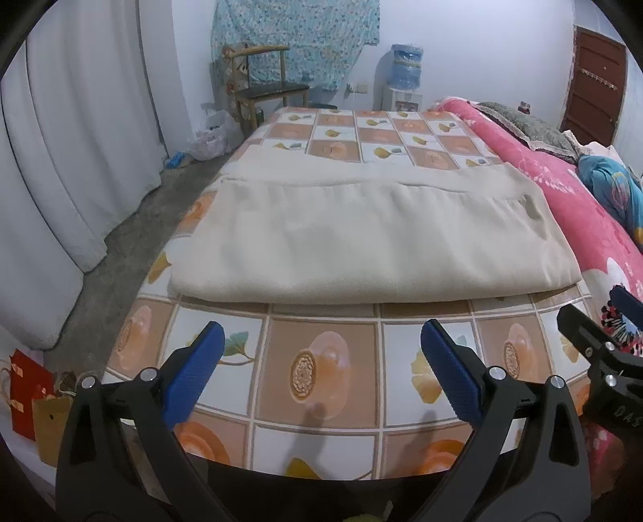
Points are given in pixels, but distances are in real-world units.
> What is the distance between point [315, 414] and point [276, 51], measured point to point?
2210 mm
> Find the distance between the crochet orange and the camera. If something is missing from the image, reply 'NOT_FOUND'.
NOT_FOUND
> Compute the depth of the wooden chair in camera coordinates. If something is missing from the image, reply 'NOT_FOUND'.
1299 mm
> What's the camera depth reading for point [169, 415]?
54 mm
